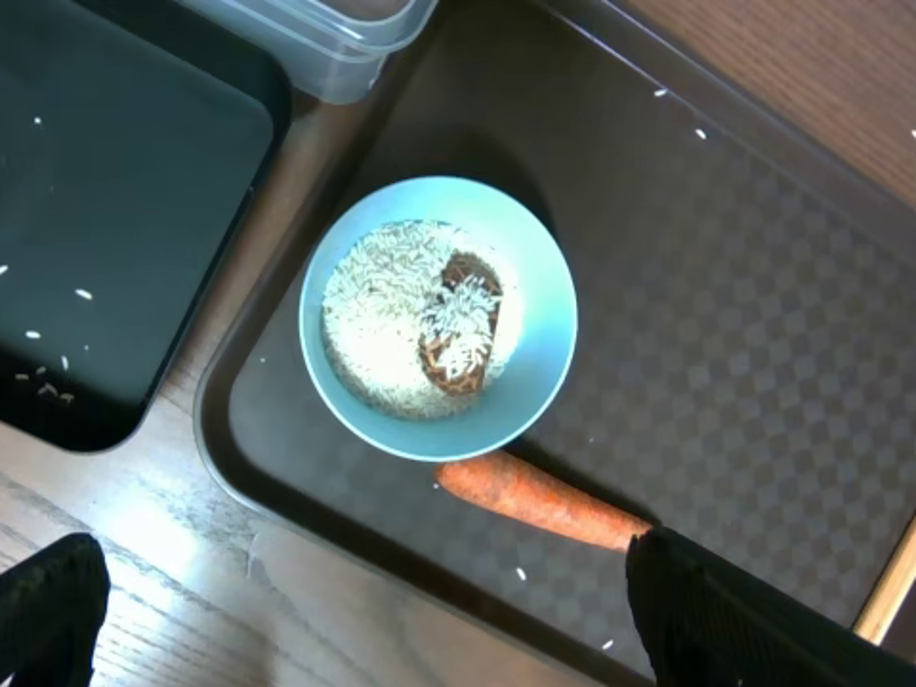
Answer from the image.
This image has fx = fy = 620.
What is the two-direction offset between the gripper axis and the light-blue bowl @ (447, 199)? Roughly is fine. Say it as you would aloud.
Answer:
four centimetres to the right, one centimetre up
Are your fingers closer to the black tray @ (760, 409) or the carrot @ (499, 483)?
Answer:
the carrot
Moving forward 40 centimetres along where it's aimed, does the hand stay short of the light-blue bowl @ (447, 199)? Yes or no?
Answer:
no
